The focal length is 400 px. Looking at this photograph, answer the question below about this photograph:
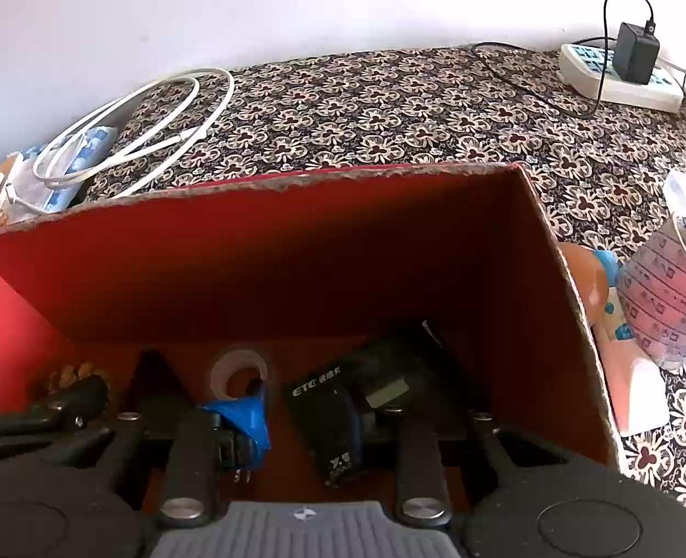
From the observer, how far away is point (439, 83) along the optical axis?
41.3cm

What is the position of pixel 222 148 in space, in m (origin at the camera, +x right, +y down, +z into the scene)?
(-0.117, -0.129, 0.378)

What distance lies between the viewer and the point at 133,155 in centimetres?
35.8

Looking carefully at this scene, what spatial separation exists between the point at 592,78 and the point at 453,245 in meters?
0.363

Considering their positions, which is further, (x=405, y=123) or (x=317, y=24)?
(x=317, y=24)

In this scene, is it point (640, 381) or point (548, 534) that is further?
point (640, 381)

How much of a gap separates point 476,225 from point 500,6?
0.447 m

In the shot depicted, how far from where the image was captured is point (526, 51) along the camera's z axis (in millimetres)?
451

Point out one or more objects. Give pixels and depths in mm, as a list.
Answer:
- tape roll [241,370]: 227 mm

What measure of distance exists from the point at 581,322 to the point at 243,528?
101 mm

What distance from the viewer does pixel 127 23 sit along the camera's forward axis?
0.423 metres

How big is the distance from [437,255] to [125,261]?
5.94 inches

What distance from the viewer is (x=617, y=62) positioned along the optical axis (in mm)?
348

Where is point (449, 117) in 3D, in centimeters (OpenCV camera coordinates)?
(10.6, -15.7, 37.1)

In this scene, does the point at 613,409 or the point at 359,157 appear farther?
the point at 359,157

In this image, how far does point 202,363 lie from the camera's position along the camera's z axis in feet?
0.779

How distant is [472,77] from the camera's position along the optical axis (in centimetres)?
41.6

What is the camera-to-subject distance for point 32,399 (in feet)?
0.675
